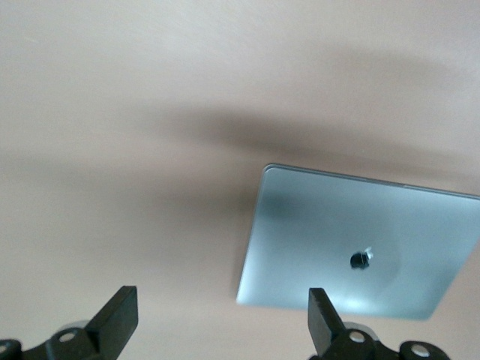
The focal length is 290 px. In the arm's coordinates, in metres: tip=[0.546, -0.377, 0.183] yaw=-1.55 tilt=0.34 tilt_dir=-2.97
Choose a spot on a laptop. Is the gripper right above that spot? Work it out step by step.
Laptop: at (385, 247)
Spot straight below the gripper: (224, 170)
Gap right in the picture: about 0.209 m
Gap up in the picture: about -0.111 m
Picture right, in the arm's axes = (cos(yaw), sin(yaw)) = (cos(-1.55), sin(-1.55)) = (0.021, -1.000)
Picture up, in the arm's axes = (-sin(yaw), cos(yaw)) = (1.000, 0.021)
Move = gap right * picture right + gap up * picture up = 0.209 * (0.021, -1.000) + (-0.111) * (1.000, 0.021) = (-0.107, -0.211) m
New position = tip + move = (0.546, -0.377) + (-0.107, -0.211) = (0.439, -0.588) m
Length of the move = sqrt((-0.107)^2 + (-0.211)^2) = 0.237 m
Lined up (within 0.02 m)? 0.237 >= 0.02, so no
